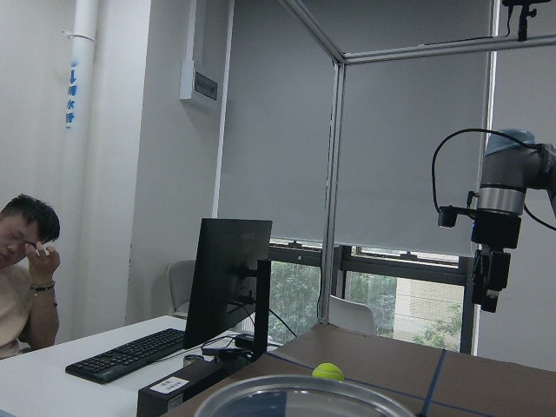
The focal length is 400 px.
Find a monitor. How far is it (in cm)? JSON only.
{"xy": [230, 287], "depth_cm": 112.4}
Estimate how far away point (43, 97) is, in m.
2.380
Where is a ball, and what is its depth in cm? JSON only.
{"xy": [327, 371], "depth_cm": 82.6}
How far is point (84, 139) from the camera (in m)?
2.336
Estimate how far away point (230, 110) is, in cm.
294.8
